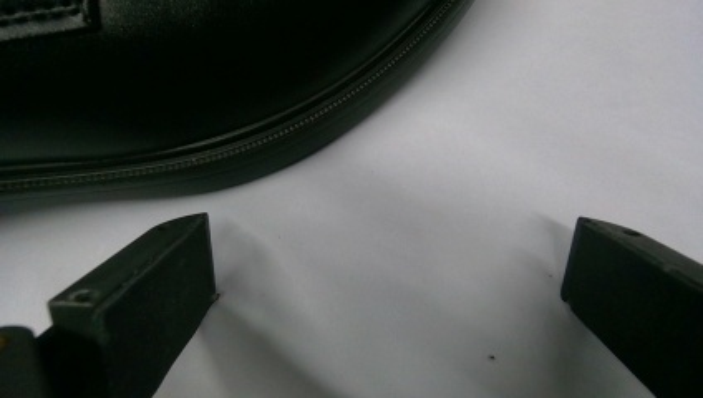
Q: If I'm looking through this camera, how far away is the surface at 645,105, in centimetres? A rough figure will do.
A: 14
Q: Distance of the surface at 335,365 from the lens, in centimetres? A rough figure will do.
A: 10
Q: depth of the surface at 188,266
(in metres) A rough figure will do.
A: 0.08
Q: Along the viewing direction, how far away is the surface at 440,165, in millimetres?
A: 129
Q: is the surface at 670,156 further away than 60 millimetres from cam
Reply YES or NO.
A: YES
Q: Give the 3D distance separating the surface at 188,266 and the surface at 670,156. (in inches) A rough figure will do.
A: 6
